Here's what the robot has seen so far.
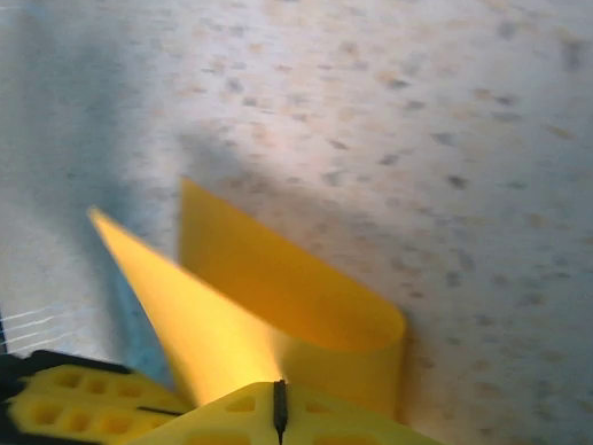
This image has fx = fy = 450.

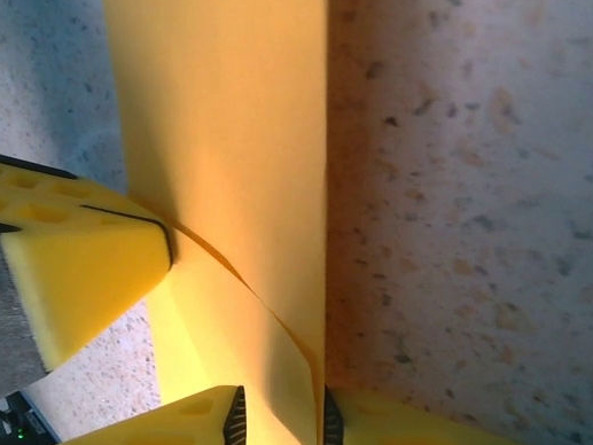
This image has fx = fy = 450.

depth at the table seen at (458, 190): 6.7 cm.
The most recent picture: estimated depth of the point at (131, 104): 12.3 cm.
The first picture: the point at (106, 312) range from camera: 23.1 cm.
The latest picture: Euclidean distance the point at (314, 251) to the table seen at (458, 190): 3.1 cm.
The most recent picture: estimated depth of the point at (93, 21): 12.6 cm.
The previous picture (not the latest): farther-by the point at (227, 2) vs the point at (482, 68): 4.3 cm.
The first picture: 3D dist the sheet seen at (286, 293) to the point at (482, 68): 6.8 cm.
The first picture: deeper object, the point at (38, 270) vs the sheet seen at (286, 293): The point at (38, 270).
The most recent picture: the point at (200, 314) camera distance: 12.6 cm.
